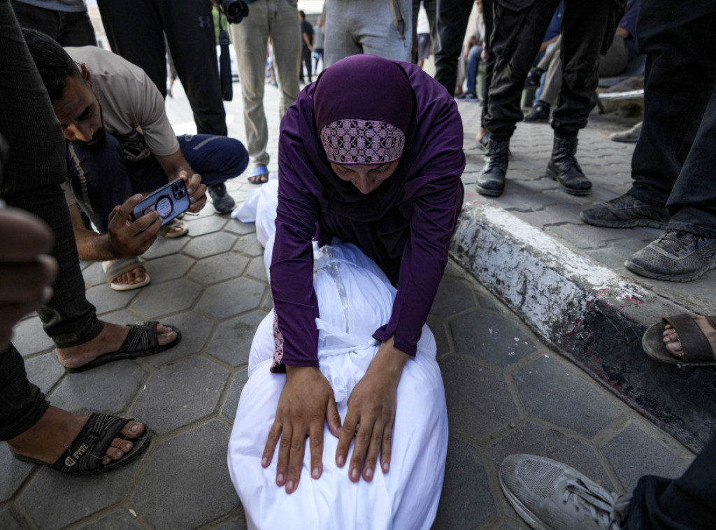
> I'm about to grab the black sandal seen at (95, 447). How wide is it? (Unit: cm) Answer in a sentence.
The width of the black sandal seen at (95, 447) is 11.1 cm.
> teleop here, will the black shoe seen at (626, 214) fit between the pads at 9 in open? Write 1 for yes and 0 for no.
1
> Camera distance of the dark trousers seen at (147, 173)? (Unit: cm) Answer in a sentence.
The z-distance from the camera to the dark trousers seen at (147, 173) is 159.0 cm.
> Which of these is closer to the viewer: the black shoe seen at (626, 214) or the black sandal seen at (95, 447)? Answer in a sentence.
Of the two, the black shoe seen at (626, 214) and the black sandal seen at (95, 447), the one nearest the camera is the black sandal.
